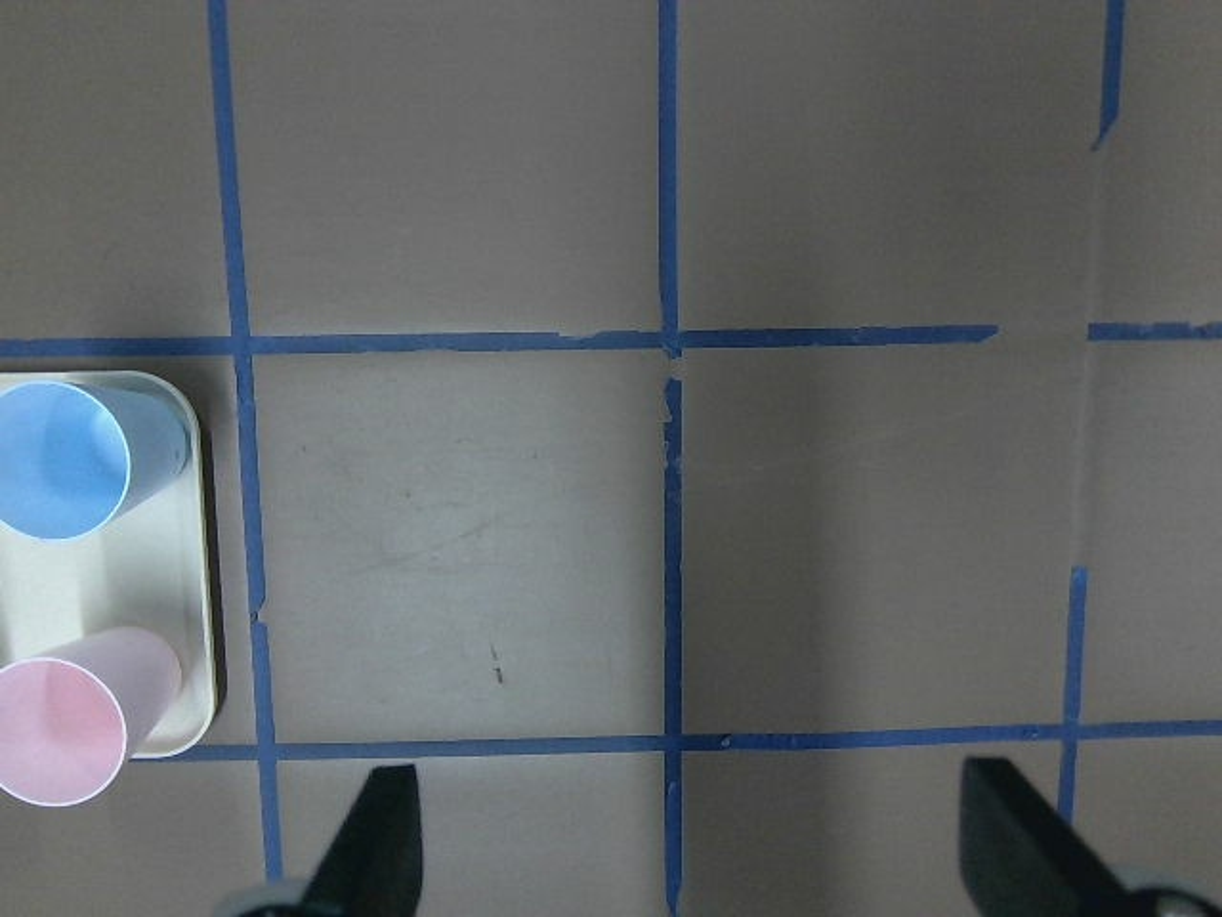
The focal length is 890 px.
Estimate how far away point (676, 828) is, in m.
0.541
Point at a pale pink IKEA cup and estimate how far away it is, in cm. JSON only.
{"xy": [83, 702], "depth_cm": 50.3}
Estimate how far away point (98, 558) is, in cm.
51.2
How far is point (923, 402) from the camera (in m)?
0.510
